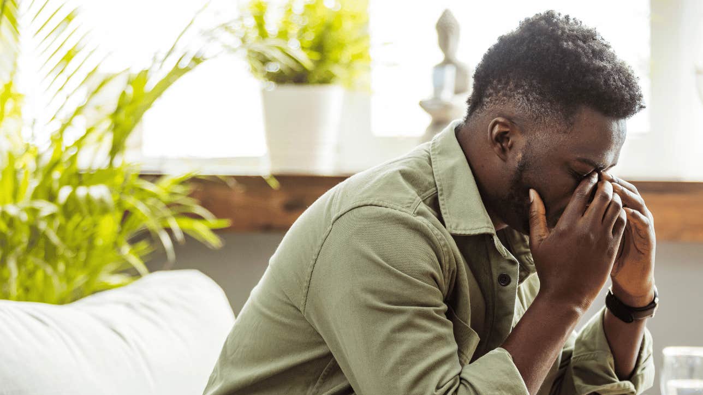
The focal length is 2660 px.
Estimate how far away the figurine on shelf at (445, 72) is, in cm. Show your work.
Opposite edges: (451, 10), (424, 142)
Actual span ≈ 23.9 cm
Span in the image = sqrt((451 - 424)^2 + (142 - 10)^2) = 135 px
Depth = focal length * actual span / span in the image = 2660 * 23.9 / 135 = 470.9 cm
